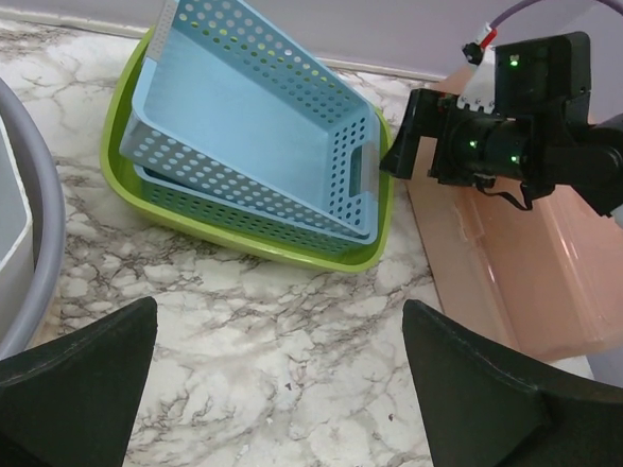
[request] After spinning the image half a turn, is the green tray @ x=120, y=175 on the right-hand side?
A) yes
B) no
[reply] A
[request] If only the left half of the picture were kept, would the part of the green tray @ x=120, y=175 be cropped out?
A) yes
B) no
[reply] B
